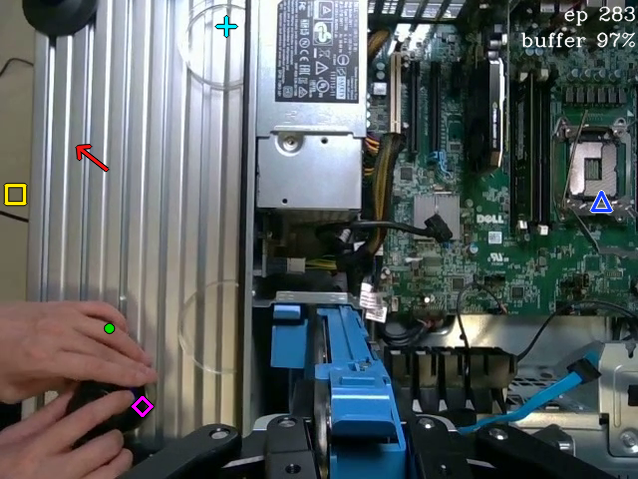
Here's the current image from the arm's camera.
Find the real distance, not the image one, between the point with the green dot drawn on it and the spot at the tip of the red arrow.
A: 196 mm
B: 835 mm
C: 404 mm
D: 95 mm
A
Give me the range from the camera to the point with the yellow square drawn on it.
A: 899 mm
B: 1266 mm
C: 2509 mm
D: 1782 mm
B
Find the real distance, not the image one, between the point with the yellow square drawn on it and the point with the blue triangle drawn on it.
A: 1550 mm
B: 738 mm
A
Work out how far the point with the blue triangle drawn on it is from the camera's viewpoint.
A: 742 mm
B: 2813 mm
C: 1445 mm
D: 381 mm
D
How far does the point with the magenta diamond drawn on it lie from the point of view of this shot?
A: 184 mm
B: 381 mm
B
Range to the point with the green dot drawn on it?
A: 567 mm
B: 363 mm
B
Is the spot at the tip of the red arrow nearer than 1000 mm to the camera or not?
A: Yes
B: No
A
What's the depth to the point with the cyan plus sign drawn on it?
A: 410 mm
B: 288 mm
A
